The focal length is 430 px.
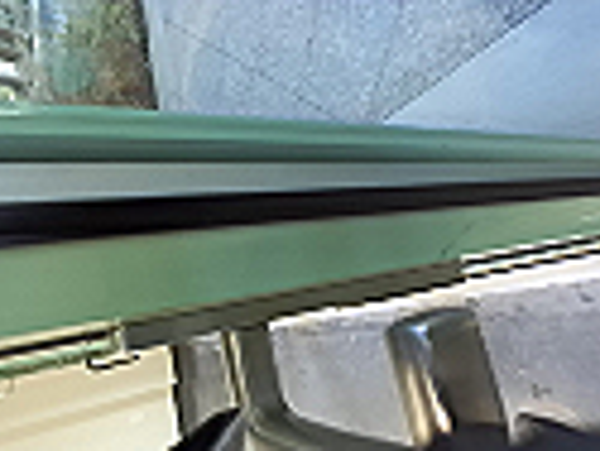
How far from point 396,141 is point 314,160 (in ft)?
0.129

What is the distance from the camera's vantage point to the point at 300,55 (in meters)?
1.302

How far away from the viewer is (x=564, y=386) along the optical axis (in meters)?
1.164

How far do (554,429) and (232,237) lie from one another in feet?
0.326

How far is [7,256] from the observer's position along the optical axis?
106 mm

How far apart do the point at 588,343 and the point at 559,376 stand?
0.456 ft

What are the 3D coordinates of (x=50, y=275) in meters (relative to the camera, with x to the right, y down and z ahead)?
(-0.066, 0.013, 0.118)

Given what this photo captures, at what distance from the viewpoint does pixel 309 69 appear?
1.277m

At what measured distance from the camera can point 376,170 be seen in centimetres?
16.4

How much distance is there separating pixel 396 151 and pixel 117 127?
100 millimetres

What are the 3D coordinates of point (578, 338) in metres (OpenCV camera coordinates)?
(0.742, 0.302, 1.120)

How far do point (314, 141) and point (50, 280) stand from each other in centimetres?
9.1

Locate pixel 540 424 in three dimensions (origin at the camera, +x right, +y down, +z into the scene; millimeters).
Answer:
(54, 45, 94)

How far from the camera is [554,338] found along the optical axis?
1178 mm

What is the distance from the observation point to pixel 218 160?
0.449ft

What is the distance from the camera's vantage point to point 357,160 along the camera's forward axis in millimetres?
160

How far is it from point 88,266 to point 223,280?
47 mm

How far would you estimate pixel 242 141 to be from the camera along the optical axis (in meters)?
0.140
